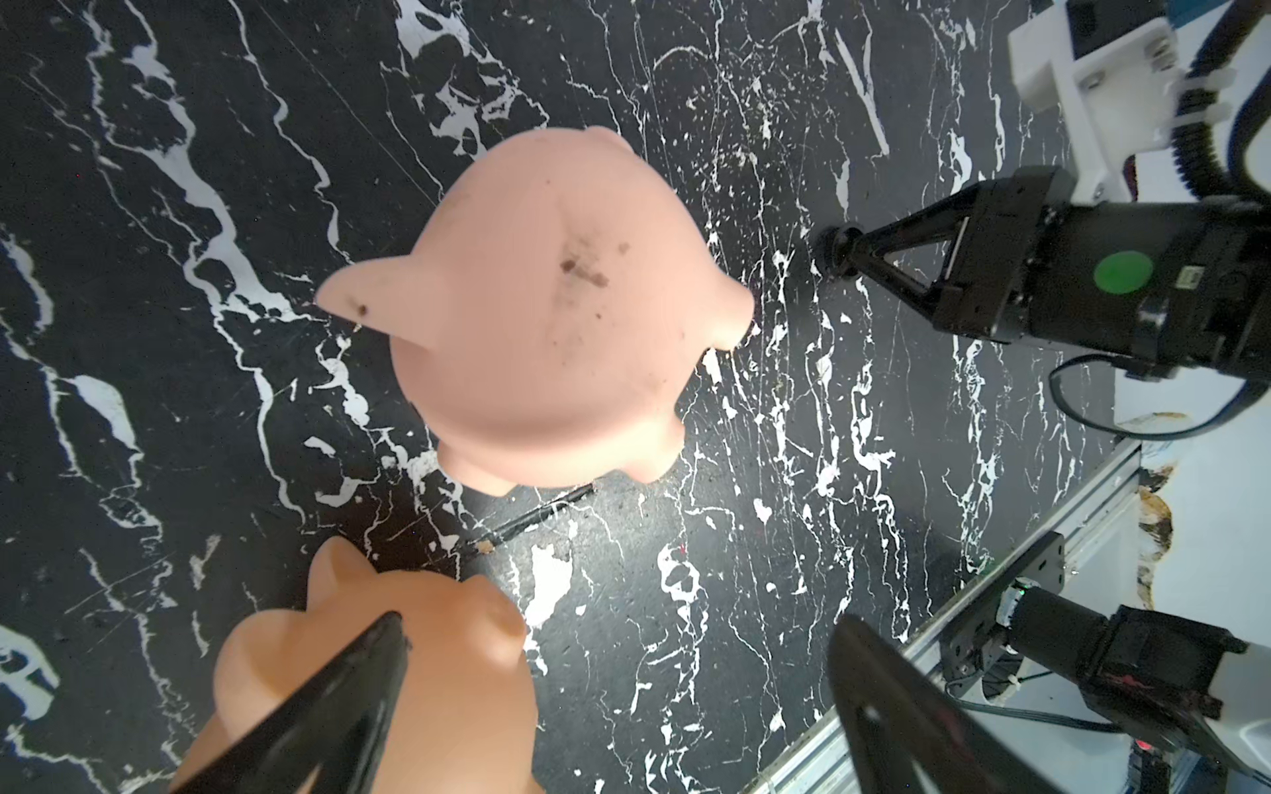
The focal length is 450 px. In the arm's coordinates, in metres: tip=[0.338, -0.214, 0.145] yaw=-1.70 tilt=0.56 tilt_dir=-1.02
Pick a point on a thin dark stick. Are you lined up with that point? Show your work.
Thin dark stick: at (530, 515)
Where the gripper would land: (499, 469)
Gap right in the picture ~ 0.014 m
Gap up in the picture ~ -0.023 m
Picture right, in the arm's axes = (cos(yaw), sin(yaw)) = (cos(-1.70), sin(-1.70)) = (-0.129, -0.992)
Picture up, in the arm's axes = (-sin(yaw), cos(yaw)) = (0.992, -0.129)
Move = gap right * picture right + gap up * picture up = 0.014 * (-0.129, -0.992) + (-0.023) * (0.992, -0.129) = (-0.025, -0.011) m
Goal = tip + move = (0.338, -0.214) + (-0.025, -0.011) = (0.313, -0.225) m
Length of the move = sqrt((-0.025)**2 + (-0.011)**2) = 0.027 m
Lined up (within 0.02 m)? 0.027 >= 0.02, so no
